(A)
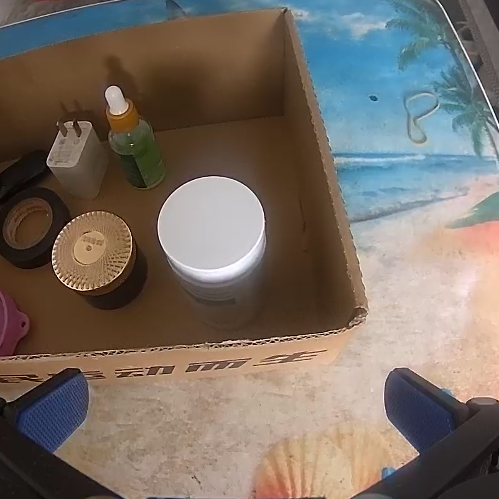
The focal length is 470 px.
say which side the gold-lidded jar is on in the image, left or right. Left.
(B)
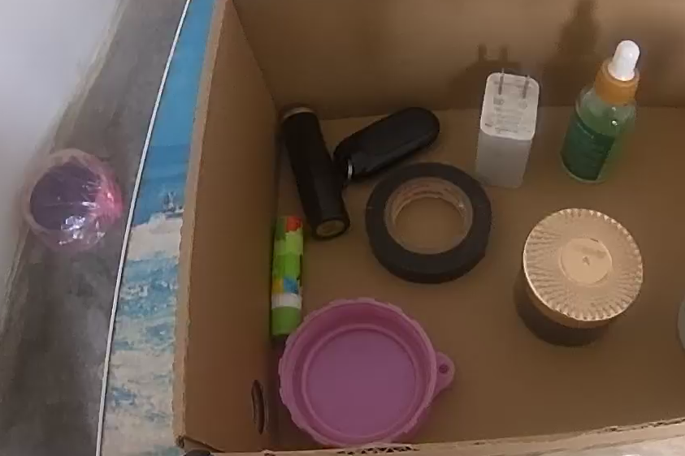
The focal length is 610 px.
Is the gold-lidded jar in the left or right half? Right.
